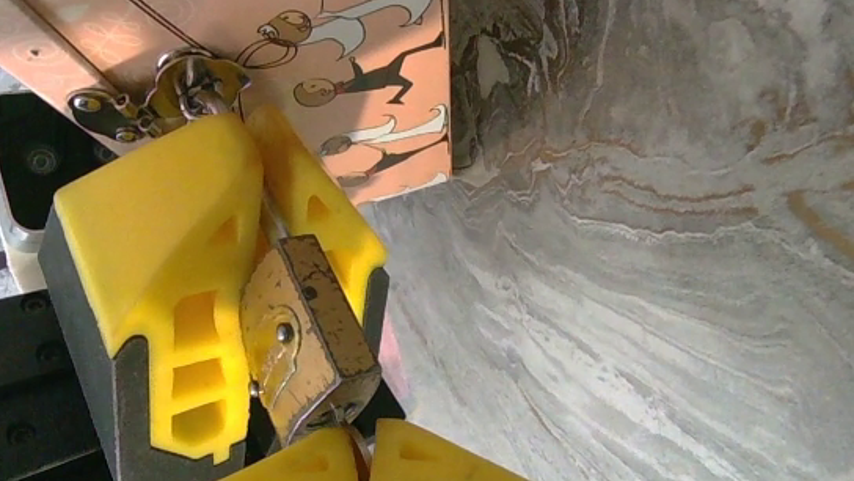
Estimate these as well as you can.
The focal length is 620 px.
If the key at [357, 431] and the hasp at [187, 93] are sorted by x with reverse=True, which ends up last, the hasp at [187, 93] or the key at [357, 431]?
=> the hasp
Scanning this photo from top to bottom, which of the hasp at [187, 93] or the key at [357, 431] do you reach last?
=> the key
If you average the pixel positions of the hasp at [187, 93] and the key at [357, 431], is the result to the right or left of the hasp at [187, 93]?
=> right
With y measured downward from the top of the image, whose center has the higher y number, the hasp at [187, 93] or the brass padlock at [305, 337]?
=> the brass padlock
